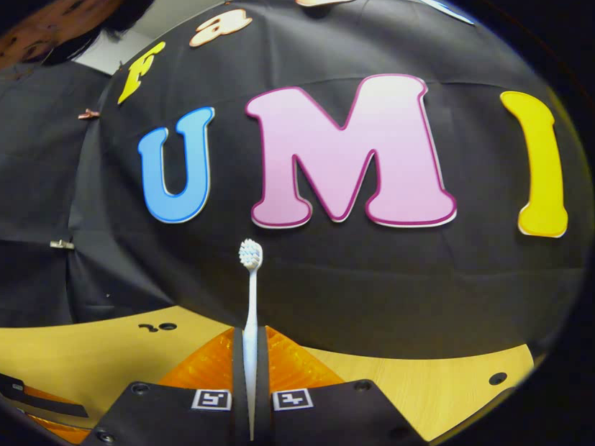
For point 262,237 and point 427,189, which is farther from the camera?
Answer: Point 262,237
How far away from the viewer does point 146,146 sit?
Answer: 55.1cm
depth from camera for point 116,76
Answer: 70.6cm
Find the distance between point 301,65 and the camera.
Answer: 37.4cm
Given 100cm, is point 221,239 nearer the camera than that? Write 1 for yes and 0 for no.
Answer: 1
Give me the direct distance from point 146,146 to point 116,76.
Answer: 83.7cm
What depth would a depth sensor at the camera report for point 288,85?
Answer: 39.2cm
